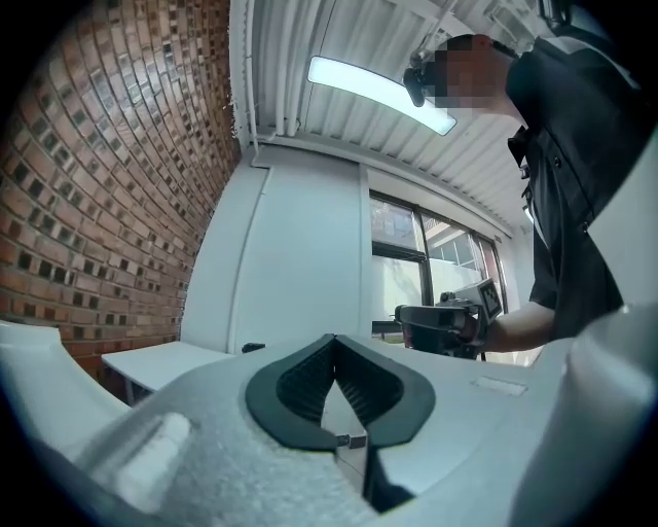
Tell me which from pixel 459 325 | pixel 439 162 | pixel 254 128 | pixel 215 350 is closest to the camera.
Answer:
pixel 459 325

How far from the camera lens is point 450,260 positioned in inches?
79.90

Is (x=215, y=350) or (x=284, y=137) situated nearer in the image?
(x=215, y=350)

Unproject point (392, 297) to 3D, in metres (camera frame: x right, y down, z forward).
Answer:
(0.660, 0.410, 1.585)

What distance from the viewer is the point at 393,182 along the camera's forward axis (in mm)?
1782

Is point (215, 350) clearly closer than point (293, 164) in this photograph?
Yes

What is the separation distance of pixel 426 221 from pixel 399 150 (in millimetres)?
1098

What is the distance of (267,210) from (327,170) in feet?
2.571

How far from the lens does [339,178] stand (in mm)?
1505

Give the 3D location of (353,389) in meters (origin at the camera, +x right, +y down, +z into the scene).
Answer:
(0.014, 0.081, 0.080)

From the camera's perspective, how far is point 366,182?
155.9 centimetres

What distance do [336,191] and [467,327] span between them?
1.483m

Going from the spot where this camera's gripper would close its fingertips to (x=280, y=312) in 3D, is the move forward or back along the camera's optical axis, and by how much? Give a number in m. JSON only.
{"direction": "forward", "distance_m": 0.883}

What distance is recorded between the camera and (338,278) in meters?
1.163

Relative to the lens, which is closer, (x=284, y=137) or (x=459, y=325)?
(x=459, y=325)

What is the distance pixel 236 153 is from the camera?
119.6cm

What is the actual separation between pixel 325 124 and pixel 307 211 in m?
1.069

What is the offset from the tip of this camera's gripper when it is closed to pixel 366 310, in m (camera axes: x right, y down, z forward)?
(0.257, 0.322, 1.001)

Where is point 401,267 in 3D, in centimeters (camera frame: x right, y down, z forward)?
(82.9, 8.4, 173.3)

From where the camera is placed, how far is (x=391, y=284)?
5.367 feet

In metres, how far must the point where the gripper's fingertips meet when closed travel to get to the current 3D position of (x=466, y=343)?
0.208

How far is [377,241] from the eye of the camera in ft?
5.631

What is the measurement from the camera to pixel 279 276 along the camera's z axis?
1068 millimetres

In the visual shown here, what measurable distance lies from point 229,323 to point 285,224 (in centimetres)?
83.3

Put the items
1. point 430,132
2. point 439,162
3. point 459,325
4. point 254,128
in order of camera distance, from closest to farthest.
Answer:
point 459,325
point 254,128
point 430,132
point 439,162

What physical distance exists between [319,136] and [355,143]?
439mm

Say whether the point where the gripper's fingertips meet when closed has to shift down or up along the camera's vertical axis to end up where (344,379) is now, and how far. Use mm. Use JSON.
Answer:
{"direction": "down", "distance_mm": 26}
